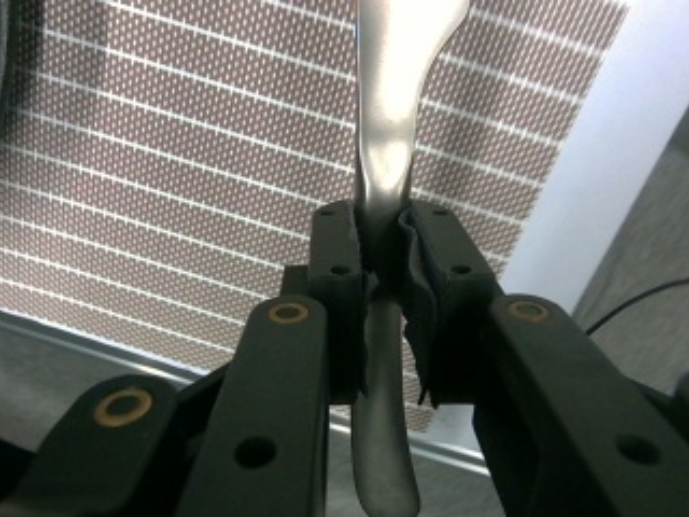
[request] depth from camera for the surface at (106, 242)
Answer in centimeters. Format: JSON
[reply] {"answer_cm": 15.9}
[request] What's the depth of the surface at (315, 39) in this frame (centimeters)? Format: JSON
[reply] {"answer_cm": 12.9}
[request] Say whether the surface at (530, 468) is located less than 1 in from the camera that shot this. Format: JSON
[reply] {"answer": false}
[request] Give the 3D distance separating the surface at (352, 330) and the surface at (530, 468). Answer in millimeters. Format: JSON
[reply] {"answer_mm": 34}
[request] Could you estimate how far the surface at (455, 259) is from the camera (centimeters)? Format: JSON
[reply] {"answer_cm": 8.2}
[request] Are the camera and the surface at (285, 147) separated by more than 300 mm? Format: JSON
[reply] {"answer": false}
